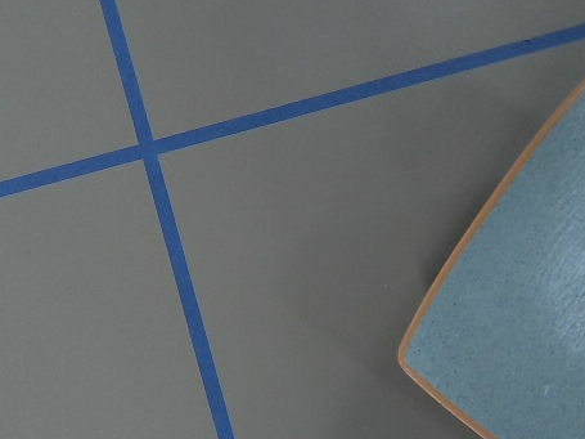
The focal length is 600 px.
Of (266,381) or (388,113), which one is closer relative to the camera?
(266,381)

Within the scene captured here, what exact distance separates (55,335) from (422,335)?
0.228 meters

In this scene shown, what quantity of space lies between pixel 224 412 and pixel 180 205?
138 millimetres

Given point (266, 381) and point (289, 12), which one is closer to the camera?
point (266, 381)

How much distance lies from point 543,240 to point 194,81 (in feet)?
0.786

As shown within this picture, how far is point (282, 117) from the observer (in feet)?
1.321

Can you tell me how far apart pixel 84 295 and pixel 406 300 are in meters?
0.211

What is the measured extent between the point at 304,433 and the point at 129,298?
0.469 ft

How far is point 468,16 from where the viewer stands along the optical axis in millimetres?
422

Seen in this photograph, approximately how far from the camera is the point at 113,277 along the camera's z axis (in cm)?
38.1

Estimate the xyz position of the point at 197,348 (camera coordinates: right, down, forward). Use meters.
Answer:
(-0.062, 0.083, 0.382)

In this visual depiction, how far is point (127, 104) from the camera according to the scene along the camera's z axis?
394 millimetres

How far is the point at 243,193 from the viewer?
395 mm

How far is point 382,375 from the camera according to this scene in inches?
15.40

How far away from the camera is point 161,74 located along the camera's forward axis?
0.398 m

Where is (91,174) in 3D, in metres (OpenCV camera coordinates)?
(-0.132, -0.030, 0.386)

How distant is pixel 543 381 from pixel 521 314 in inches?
1.56

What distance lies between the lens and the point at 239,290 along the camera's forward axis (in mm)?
388

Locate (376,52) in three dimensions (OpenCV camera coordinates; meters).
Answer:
(0.056, -0.113, 0.414)

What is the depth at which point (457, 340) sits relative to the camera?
34.4cm

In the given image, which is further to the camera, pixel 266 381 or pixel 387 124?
pixel 387 124
